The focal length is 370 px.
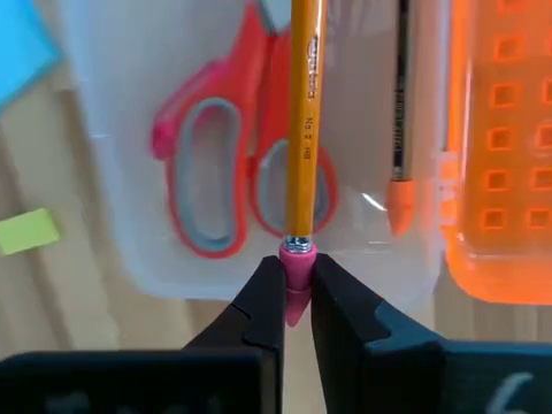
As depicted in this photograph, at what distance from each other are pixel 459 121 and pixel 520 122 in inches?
0.91

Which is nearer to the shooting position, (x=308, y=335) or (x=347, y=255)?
(x=347, y=255)

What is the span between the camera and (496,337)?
18.1cm

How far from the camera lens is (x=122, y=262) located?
0.206 metres

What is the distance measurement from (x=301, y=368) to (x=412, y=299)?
0.073m

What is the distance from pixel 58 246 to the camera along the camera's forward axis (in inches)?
8.31

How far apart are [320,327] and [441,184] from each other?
7.9 cm

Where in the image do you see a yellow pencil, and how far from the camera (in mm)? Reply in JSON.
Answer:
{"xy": [305, 115], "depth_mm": 85}

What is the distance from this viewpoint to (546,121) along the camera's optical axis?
14.7cm

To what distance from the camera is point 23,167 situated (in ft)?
0.647

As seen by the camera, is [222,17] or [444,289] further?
[444,289]

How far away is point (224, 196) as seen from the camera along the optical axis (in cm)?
18.1

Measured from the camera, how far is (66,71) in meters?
0.175

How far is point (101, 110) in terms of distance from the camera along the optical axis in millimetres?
178

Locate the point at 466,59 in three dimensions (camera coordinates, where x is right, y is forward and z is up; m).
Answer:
(0.072, 0.144, 0.056)

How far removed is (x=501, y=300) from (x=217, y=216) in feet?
0.413

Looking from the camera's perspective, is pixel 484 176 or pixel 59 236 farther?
pixel 59 236

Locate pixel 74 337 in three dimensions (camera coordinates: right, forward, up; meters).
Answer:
(-0.131, 0.233, -0.085)
